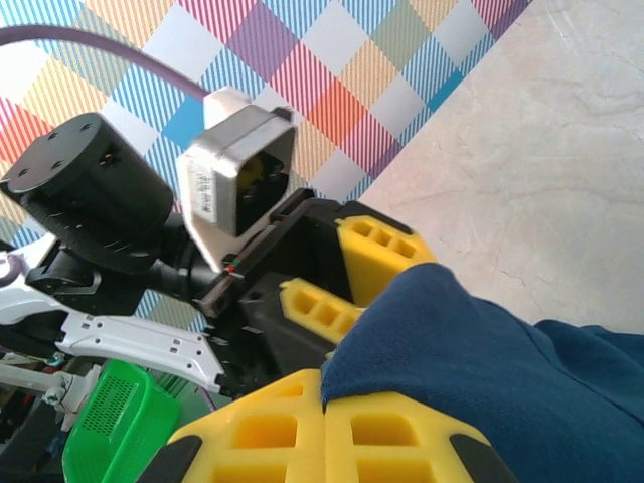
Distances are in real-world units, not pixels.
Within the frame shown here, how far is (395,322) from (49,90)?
0.669 metres

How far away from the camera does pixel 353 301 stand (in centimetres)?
22.6

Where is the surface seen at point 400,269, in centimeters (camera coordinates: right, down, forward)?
(4.0, 1.2, 18.8)

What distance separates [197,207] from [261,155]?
0.127 feet

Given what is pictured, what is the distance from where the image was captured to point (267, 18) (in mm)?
615

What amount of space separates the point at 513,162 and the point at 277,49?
1.325ft

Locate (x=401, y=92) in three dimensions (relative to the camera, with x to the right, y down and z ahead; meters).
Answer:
(0.159, -0.283, 0.738)

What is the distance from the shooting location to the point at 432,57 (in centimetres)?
72.7

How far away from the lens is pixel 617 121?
0.438m

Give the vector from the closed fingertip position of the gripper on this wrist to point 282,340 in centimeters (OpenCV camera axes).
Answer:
(-1.6, 0.4, 6.7)

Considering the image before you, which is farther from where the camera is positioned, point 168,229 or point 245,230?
point 168,229

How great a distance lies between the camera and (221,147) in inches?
5.85

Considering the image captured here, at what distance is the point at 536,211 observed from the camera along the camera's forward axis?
454 mm

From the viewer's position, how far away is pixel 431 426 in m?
0.065

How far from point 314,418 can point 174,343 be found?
45.0 centimetres

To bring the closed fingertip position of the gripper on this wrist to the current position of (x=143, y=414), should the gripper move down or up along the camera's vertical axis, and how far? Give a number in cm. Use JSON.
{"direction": "down", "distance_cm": 28.3}

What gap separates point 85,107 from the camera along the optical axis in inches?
23.31

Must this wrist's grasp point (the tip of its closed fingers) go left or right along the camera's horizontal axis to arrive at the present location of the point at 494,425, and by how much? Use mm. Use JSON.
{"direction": "right", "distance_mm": 39}

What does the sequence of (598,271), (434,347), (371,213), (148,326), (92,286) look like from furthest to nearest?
(148,326)
(598,271)
(92,286)
(371,213)
(434,347)

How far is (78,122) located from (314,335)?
6.48 inches

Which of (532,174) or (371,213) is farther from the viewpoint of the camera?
(532,174)

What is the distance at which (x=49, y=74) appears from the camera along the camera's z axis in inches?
22.12

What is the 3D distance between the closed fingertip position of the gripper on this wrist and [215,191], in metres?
0.096

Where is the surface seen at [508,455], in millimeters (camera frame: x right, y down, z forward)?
(44, 49, 91)

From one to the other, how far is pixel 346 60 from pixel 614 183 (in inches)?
17.91

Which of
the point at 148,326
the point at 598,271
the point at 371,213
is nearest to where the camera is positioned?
the point at 371,213

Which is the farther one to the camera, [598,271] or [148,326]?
[148,326]
